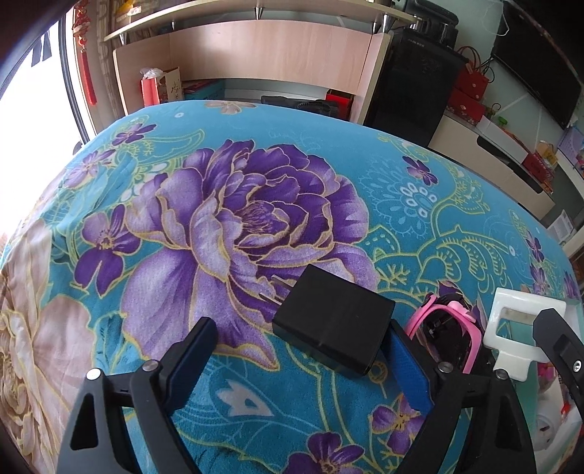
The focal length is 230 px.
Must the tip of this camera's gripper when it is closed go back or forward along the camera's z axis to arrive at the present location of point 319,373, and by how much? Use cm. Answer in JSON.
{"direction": "back", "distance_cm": 2.3}

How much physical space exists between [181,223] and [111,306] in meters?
0.077

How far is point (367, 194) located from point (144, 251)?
18.0 cm

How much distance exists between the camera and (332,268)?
0.143 m

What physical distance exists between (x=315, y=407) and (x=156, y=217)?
0.536 ft

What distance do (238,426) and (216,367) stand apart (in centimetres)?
3.4

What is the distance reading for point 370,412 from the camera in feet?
0.318

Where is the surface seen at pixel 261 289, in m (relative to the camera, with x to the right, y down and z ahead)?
(-0.020, 0.019, 0.129)

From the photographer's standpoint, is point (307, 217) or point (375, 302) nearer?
point (375, 302)

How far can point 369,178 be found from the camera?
192 millimetres

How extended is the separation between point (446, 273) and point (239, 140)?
23.1 centimetres

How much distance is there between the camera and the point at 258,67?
914mm

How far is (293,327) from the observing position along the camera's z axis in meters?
0.096

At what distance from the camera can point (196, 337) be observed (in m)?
0.089

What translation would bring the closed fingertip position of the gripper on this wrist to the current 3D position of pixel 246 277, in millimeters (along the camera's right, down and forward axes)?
(-29, -23, 1)

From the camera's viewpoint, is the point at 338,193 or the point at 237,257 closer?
the point at 237,257

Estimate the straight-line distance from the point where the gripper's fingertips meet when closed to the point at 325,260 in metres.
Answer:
0.040

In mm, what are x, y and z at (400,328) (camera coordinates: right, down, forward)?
(51, 35, 98)

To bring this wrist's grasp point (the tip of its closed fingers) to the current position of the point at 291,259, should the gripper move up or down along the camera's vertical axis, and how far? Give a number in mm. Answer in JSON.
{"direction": "up", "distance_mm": 33}

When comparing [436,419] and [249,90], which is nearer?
[436,419]

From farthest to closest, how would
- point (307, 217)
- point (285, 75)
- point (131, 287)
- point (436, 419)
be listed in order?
point (285, 75)
point (307, 217)
point (131, 287)
point (436, 419)

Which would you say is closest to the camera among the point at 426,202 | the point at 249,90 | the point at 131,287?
the point at 131,287

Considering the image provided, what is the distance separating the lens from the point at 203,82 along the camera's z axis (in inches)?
38.89

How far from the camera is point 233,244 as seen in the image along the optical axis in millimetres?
141

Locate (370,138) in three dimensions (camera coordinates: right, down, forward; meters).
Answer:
(0.089, -0.143, 0.233)

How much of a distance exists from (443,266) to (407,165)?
0.125 meters

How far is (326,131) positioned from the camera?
0.231 m
